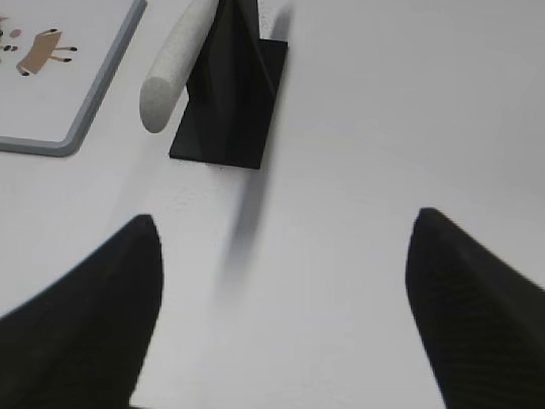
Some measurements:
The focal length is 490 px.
Identify the one nearer the gripper fingertips: the board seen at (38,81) or the black stand seen at (233,82).
(a) the black stand
(b) the board
=> (a) the black stand
